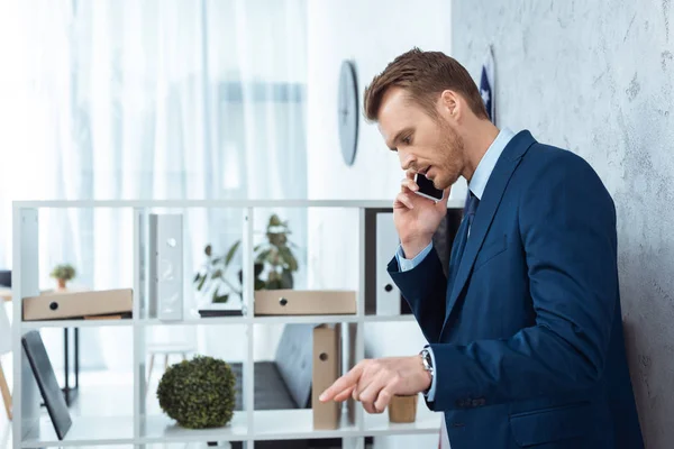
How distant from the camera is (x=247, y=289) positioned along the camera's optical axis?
9.31 ft

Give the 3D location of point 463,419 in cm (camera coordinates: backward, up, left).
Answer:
(-151, -36, -23)

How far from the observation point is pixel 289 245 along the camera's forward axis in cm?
668

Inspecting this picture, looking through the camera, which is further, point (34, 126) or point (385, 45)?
point (34, 126)

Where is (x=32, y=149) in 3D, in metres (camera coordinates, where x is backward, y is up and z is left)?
(-6.61, 0.60, 2.44)

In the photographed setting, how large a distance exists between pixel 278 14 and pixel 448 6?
3762mm

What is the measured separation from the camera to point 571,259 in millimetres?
1240

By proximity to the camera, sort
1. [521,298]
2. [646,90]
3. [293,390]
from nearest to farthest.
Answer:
[521,298], [646,90], [293,390]

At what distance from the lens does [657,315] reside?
5.57 ft

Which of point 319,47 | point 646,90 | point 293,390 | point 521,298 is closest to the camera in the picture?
point 521,298

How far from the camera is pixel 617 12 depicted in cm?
184

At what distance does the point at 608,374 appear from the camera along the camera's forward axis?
1.51m

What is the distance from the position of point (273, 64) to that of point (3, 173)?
2.33 meters

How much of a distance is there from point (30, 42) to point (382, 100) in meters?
5.74

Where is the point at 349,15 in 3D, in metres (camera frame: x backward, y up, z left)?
(-5.38, 1.37, -0.08)

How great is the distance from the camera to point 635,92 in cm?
175

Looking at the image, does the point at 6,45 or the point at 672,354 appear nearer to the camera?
the point at 672,354

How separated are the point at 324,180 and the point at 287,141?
0.65 metres

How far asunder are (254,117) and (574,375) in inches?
229

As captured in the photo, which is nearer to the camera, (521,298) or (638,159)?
(521,298)

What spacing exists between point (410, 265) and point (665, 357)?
0.55 m

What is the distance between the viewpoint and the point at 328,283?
5.95m

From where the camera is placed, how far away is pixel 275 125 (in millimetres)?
6863
